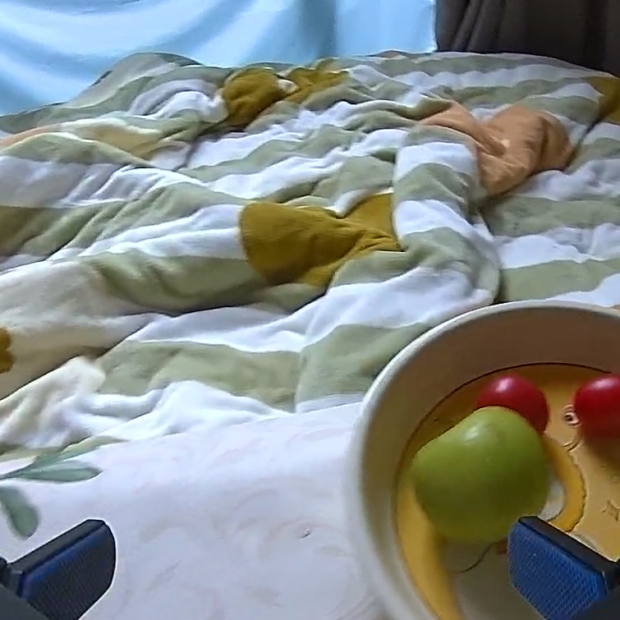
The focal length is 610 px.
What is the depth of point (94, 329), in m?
0.596
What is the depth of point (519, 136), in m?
0.767
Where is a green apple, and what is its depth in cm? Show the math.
Pixel: (484, 473)
Opposite edges: (427, 516), (541, 439)
Apparent span = √((541 - 427)² + (516 - 439)²) = 138 px
Physical span ≈ 5.1 cm
Distance from the camera = focal length × physical span / apparent span = 610 × 5.1 / 138 = 22.5 cm
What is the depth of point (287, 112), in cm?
90.4
